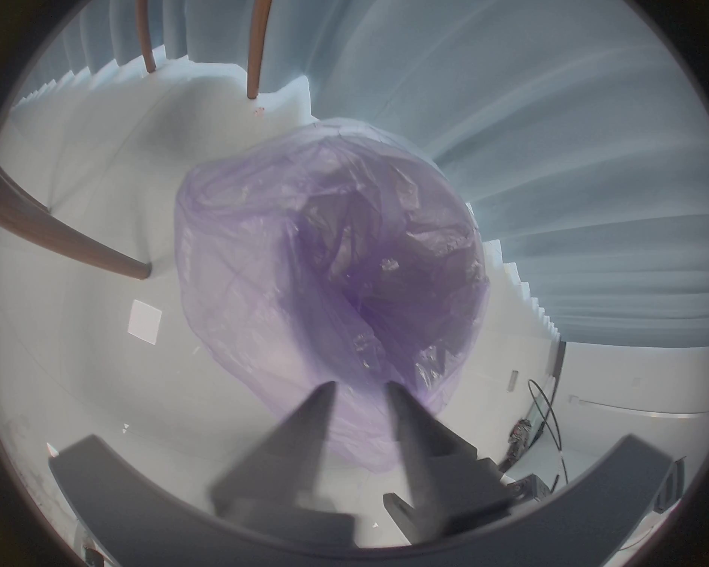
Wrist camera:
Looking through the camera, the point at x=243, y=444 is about 28 cm away.
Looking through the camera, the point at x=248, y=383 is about 29 cm away.
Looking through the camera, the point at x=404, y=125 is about 29 cm away.
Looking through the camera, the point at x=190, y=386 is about 25 cm away.
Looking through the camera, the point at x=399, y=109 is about 28 cm away.
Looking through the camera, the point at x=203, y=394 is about 26 cm away.
